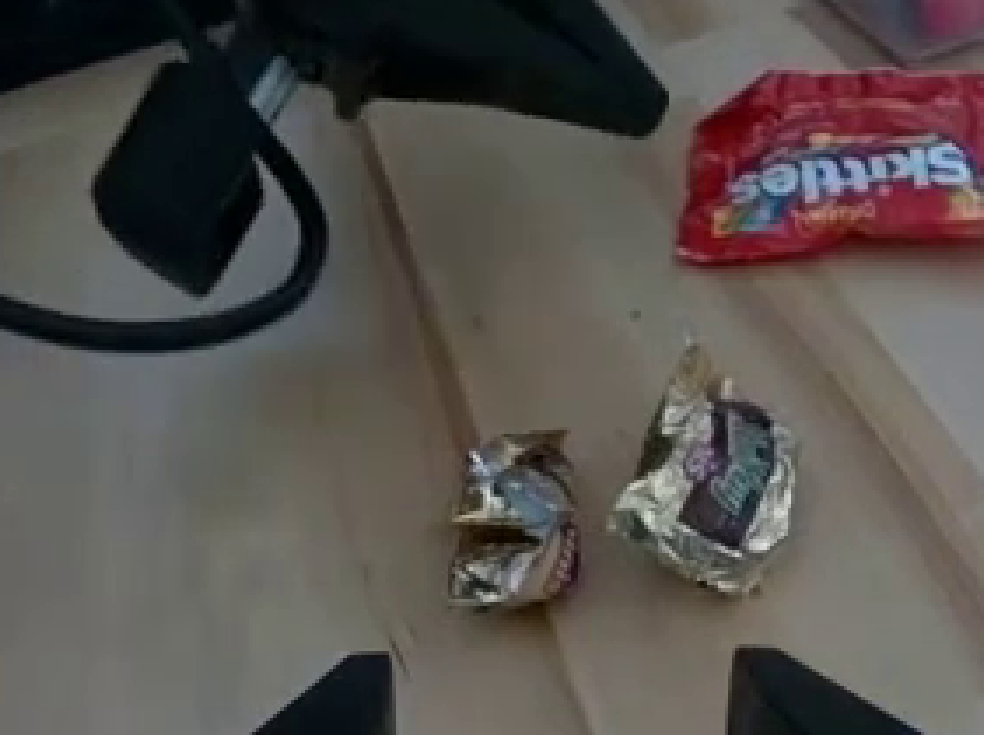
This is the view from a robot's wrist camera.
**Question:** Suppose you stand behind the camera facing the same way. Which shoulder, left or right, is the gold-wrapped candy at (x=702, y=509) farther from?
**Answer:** left

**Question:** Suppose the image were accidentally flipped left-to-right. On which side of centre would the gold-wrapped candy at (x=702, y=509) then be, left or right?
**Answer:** left

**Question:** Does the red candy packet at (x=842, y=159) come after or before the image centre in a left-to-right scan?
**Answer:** after

